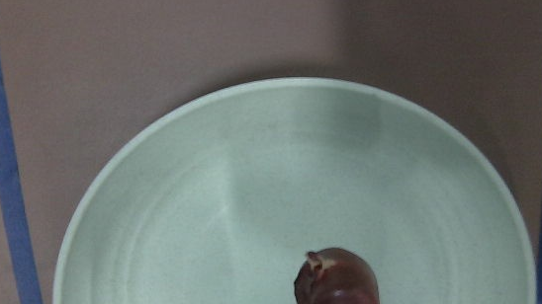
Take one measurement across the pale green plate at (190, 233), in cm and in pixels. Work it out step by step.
Actual size ~ 18.4 cm
Edge pixels: (60, 252), (523, 221)
Size in pixels = sqrt((523 - 60)**2 + (252 - 221)**2) = 464 px
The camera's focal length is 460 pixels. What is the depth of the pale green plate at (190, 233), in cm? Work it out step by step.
Distance from the camera = focal length * actual size / size in pixels = 460 * 18.4 / 464 = 18.2 cm
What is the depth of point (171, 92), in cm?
19.3
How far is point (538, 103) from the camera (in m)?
0.203
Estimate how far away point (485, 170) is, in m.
0.181
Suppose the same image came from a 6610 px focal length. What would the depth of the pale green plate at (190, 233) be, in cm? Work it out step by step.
Distance from the camera = focal length * actual size / size in pixels = 6610 * 18.4 / 464 = 262.1 cm
